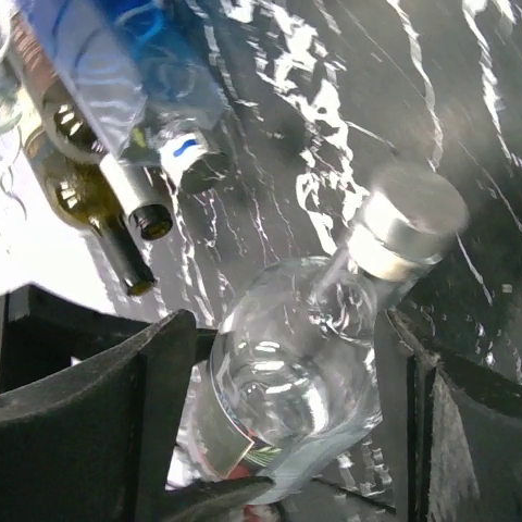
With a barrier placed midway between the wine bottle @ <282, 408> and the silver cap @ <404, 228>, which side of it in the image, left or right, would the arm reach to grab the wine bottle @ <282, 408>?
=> left
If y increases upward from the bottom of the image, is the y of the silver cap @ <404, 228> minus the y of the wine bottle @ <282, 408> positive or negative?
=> positive
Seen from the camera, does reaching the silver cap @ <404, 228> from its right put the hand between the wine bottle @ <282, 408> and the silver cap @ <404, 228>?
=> no
